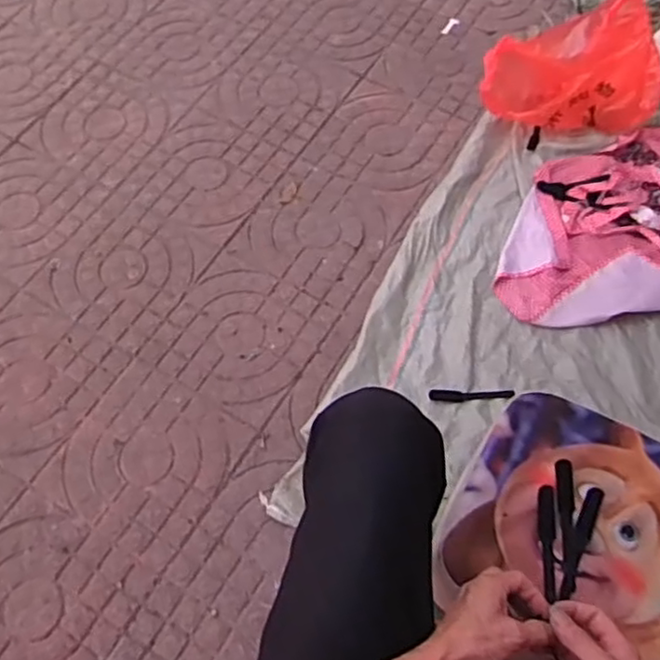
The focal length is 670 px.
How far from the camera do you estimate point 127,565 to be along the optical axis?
0.960 meters

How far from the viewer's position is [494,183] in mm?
1277

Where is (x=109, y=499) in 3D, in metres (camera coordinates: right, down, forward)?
(-0.333, 0.256, 1.000)

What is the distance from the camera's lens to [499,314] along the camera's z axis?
3.793 ft

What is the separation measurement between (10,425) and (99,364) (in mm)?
164

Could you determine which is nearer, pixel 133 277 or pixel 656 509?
pixel 656 509

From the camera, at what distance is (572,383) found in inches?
43.97

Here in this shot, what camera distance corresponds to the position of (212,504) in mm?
1001

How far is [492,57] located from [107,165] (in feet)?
2.490

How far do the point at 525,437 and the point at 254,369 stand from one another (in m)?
0.482

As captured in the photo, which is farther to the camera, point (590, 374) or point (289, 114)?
point (289, 114)

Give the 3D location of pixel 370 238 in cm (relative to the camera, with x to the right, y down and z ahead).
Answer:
(7.4, -16.8, 123.0)

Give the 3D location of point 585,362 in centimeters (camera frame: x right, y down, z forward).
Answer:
(43.4, 5.6, 113.3)

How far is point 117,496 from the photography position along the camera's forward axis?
1.002 meters

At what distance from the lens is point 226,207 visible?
124.8cm

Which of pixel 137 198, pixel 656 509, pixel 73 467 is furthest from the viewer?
pixel 137 198

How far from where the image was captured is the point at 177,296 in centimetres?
116.6

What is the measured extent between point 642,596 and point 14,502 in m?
0.860

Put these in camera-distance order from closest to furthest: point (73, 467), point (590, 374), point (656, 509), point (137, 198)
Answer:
point (656, 509) → point (73, 467) → point (590, 374) → point (137, 198)

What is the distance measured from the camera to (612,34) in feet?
3.963

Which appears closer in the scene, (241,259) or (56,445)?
(56,445)

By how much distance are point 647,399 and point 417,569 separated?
71.8 centimetres

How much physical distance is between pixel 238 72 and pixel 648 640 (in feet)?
4.081
